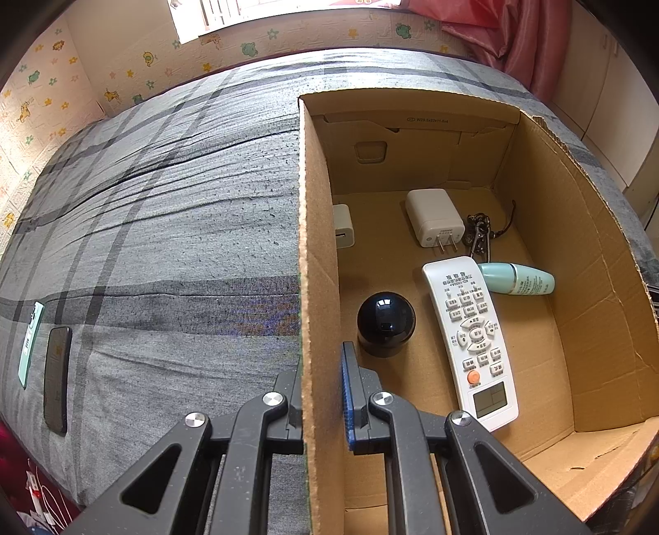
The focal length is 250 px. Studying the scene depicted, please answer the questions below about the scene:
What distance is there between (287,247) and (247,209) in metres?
0.077

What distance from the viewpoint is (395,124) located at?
18.5 cm

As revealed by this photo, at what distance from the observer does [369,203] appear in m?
0.243

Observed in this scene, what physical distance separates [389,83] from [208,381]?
0.611 meters

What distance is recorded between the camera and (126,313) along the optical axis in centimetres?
21.2

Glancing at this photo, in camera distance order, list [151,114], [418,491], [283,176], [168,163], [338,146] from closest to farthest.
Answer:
1. [418,491]
2. [338,146]
3. [283,176]
4. [168,163]
5. [151,114]

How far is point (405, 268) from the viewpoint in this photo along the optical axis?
0.205 metres

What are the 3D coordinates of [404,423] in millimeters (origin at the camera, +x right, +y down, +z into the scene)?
(24, 42, 66)

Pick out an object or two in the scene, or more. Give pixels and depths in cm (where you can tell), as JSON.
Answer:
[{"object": "black dome", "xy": [385, 323], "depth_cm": 14.8}, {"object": "mint green card", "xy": [29, 341]}, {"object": "cardboard box", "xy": [314, 255], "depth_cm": 9.7}, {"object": "small white plug", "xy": [342, 225], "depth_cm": 20.2}, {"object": "white remote", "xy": [470, 337], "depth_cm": 15.3}, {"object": "white charger", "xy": [434, 217], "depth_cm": 19.5}]

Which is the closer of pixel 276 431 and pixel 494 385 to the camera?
pixel 276 431

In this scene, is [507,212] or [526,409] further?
[507,212]

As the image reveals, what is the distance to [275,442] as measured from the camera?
2.56 inches

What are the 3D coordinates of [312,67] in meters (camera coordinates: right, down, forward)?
(-0.033, -0.570, 0.484)

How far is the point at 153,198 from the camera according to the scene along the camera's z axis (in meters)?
0.304

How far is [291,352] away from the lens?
0.599 ft

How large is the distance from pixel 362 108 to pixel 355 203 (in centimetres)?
9.8

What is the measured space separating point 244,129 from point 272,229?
257 mm

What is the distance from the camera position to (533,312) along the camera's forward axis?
0.171 metres
